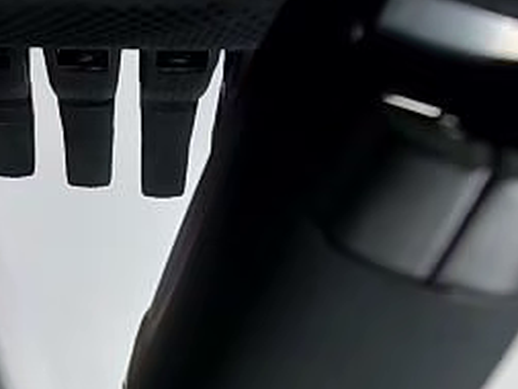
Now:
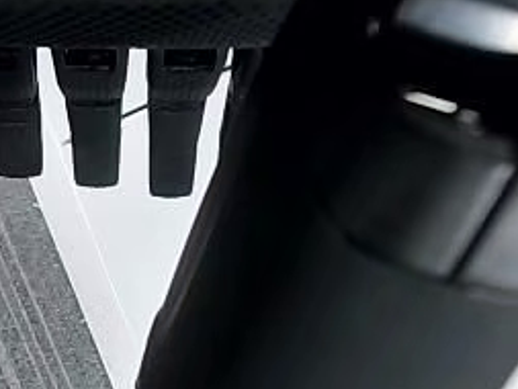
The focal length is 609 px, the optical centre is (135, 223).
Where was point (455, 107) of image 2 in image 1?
on the gripper
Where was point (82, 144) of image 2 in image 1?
on the gripper
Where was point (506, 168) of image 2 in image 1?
on the gripper
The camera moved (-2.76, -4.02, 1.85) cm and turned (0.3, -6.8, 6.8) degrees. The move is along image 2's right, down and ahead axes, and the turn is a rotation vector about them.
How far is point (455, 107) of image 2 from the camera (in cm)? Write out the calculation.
Same point in image 1: it moves with the camera, so can't triangulate
Depth by eye ≈ 4.6 cm
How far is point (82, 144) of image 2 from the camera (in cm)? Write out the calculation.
Same point in image 1: it moves with the camera, so can't triangulate
Depth by eye ≈ 15.3 cm
